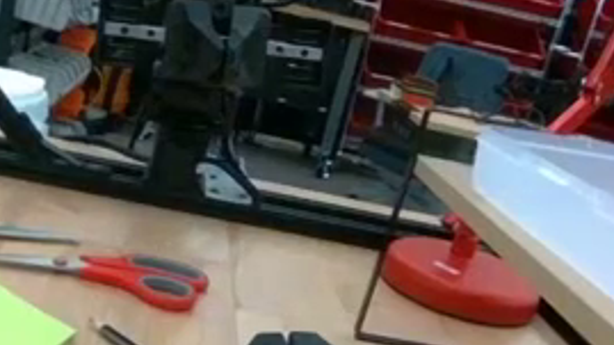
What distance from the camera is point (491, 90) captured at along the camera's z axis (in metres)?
3.646

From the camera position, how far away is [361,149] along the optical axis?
3.863 metres

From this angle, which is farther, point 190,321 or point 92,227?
point 92,227

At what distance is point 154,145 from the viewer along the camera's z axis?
2.458 feet

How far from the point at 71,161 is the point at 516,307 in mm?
440

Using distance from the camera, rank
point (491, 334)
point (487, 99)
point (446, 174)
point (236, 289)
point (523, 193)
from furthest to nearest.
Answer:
point (487, 99) → point (491, 334) → point (236, 289) → point (446, 174) → point (523, 193)

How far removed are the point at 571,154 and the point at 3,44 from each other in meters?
2.471

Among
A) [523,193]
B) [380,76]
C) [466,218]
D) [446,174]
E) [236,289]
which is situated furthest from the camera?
[380,76]

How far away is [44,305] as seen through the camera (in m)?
0.480

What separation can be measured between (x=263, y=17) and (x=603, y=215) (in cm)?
33.2

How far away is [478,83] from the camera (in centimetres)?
366.4

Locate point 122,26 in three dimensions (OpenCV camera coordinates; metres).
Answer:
(-0.142, -0.111, 0.561)

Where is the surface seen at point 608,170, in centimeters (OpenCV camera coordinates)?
(18.0, 0.0, 47.5)

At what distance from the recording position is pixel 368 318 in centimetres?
60.2

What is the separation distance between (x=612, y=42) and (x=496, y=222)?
1.537 ft

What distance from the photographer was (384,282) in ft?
2.285

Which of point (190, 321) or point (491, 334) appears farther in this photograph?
point (491, 334)

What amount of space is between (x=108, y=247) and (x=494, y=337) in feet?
1.091

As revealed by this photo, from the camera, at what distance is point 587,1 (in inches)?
186.05

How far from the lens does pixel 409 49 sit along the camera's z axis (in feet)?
14.610

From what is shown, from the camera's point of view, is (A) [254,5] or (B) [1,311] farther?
(A) [254,5]

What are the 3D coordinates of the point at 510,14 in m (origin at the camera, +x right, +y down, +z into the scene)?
(1.149, -0.897, 4.531)

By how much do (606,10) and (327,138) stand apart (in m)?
1.766
